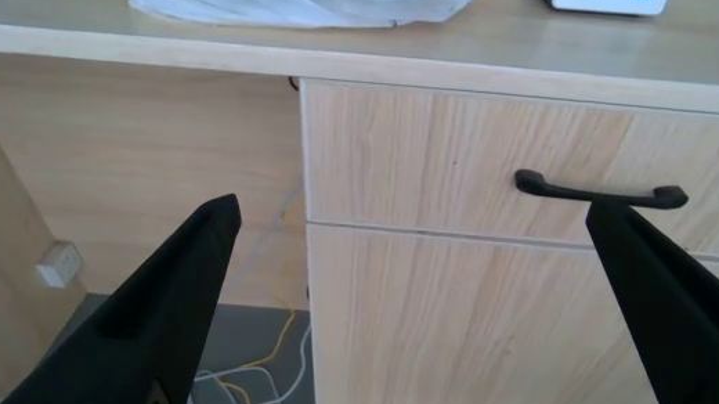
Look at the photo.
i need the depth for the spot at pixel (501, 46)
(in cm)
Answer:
32.7 centimetres
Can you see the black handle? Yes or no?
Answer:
Yes
